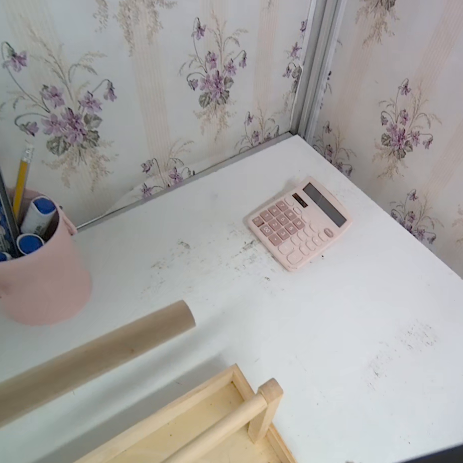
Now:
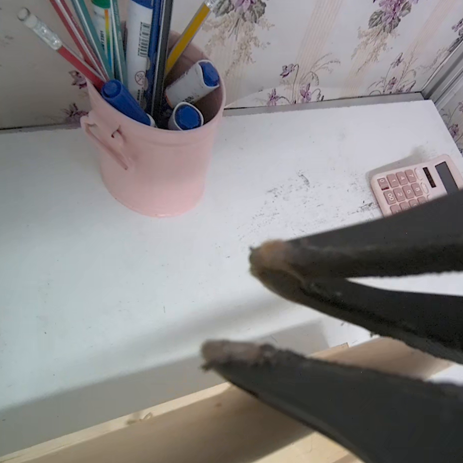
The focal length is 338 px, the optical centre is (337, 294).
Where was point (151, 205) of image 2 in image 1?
[43, 315]
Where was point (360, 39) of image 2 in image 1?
[201, 118]
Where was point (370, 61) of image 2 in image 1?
[222, 128]
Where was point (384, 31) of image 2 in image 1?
[220, 104]
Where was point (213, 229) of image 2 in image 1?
[106, 314]
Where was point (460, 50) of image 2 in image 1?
[302, 88]
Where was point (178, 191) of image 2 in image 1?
[59, 297]
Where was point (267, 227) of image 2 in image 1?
[156, 295]
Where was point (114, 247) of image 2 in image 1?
[21, 358]
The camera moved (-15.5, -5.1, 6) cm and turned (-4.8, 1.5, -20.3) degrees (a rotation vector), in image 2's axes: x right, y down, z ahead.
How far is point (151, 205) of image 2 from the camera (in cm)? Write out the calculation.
Same point in image 1: (43, 315)
Lens distortion: small, but non-square pixels can throw off triangulation
Depth ≈ 31.1 cm
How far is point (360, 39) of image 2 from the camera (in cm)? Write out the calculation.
Same point in image 1: (201, 118)
Lens distortion: small, but non-square pixels can throw off triangulation
Depth ≈ 46.7 cm
